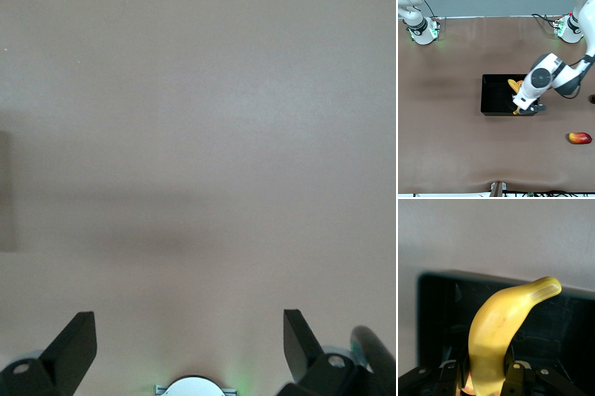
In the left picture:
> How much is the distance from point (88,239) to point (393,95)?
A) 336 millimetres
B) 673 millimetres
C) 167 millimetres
B)
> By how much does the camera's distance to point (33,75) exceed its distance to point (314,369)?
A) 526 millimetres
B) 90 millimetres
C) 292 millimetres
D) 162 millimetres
A)
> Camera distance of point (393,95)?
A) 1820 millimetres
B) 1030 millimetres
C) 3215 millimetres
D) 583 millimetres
D)
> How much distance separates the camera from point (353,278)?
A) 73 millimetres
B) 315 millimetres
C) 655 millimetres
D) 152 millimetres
C)
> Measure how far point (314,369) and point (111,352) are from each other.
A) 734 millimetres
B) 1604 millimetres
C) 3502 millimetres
A)
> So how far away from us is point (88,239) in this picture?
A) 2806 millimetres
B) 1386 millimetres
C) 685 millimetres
C)
